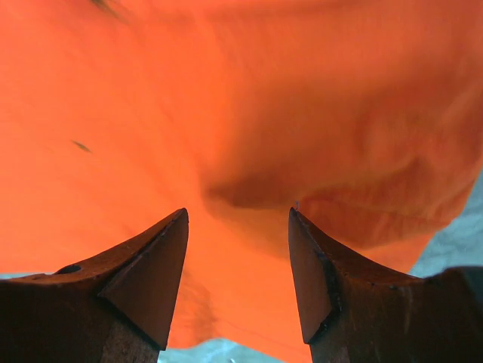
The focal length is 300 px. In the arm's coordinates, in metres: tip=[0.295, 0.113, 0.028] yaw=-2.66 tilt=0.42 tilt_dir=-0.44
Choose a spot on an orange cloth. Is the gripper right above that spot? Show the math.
Orange cloth: at (230, 111)
Where the gripper would land: (246, 198)
Error right in the image ≈ -0.007 m
Error up in the image ≈ 0.049 m
Image right, in the arm's axes = (cos(yaw), sin(yaw)) = (cos(-2.66), sin(-2.66)) = (-0.886, -0.463)
Image up, in the arm's axes = (-sin(yaw), cos(yaw)) = (0.463, -0.886)
Move = error right · image right + error up · image up = -0.007 · (-0.886, -0.463) + 0.049 · (0.463, -0.886) = (0.029, -0.040) m
New position = tip + move = (0.295, 0.113) + (0.029, -0.040) = (0.324, 0.073) m
Distance to move = √(0.029² + (-0.040)²) = 0.049 m
Lined up (within 0.02 m)? 0.049 ≥ 0.02, so no
